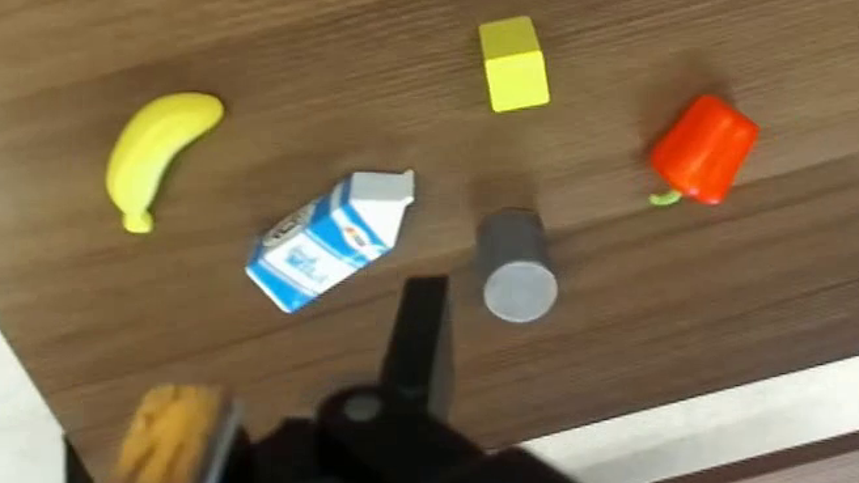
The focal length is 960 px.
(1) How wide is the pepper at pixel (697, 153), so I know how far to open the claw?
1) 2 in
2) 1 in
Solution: 1
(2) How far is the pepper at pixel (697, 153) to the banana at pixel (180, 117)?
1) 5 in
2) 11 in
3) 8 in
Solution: 2
